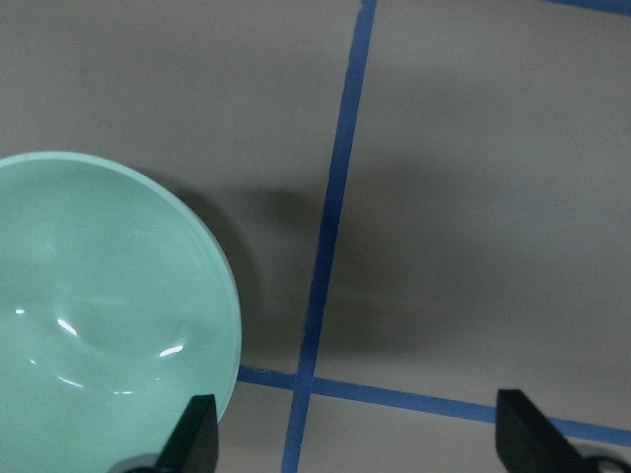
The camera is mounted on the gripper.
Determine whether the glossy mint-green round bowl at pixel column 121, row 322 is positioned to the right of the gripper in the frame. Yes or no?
No.
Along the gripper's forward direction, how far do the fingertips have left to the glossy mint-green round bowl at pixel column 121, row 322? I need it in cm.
8.9 centimetres.
